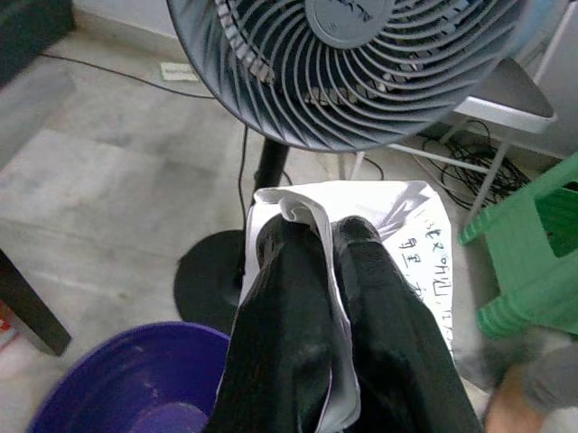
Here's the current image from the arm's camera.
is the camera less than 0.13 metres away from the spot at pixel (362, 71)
no

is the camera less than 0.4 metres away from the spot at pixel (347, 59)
yes

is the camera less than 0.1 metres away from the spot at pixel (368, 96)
no

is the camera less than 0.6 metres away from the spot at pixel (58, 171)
no

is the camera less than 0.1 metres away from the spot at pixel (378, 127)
no

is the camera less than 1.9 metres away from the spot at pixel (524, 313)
yes

